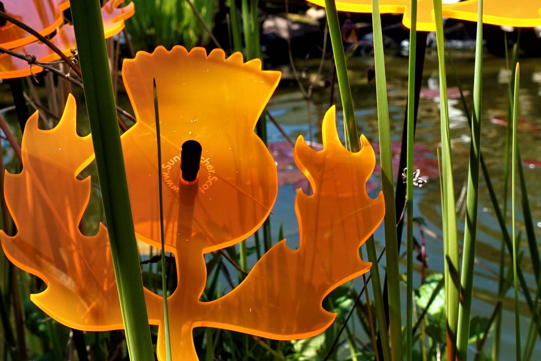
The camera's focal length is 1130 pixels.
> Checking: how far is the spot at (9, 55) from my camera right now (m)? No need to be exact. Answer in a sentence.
Relative to the camera, the spot at (9, 55) sits at a depth of 0.65 m.
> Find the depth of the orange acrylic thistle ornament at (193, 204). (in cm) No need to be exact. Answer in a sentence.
The range from the camera to the orange acrylic thistle ornament at (193, 204) is 59 cm.
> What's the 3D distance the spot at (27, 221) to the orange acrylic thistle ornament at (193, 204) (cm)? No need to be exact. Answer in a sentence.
distance from the spot at (27, 221) to the orange acrylic thistle ornament at (193, 204) is roughly 9 cm
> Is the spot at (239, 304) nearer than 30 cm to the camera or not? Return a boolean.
False
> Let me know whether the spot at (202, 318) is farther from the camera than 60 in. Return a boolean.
False
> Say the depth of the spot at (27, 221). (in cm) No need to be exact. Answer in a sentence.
Seen from the camera, the spot at (27, 221) lies at a depth of 58 cm.
